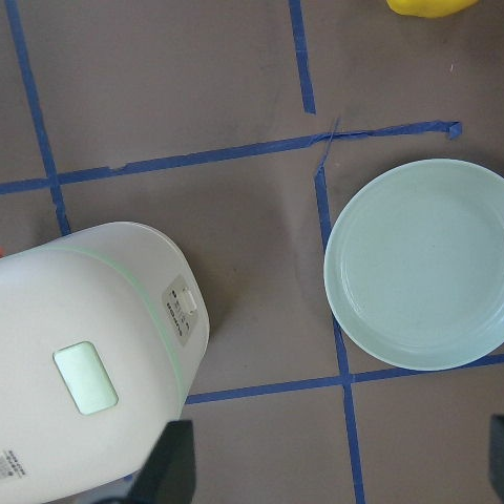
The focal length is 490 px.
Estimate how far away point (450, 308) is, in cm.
46.7
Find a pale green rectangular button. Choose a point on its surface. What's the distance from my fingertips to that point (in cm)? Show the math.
Where the fingertips would meet: pixel (339, 431), depth: about 16.0 cm
Pale green rectangular button: pixel (80, 364), depth: about 29.1 cm
Forward = object depth - fingertip depth = 29.1 - 16.0 = 13.1 cm
Right of the fingertips: about -14.7 cm
Down from the fingertips: about 1.0 cm
Distance = sqrt(forward^2 + right^2 + down^2) = sqrt(13.1^2 + (-14.7)^2 + 1.0^2) = 19.7 cm
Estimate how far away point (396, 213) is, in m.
0.444
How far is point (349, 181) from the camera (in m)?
0.448
